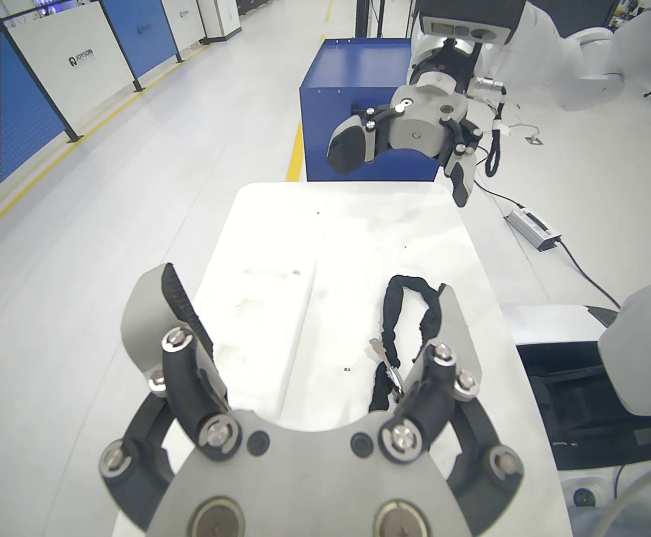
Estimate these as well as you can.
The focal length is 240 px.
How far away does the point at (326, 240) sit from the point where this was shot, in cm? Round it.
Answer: Around 58 cm.
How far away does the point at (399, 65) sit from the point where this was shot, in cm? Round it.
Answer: Around 70 cm.
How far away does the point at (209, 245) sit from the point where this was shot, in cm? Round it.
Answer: Around 144 cm.
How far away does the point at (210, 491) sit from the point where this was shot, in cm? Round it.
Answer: Around 5 cm.
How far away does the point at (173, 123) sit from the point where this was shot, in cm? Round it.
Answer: Around 249 cm.
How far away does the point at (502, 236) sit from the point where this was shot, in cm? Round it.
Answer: Around 136 cm.
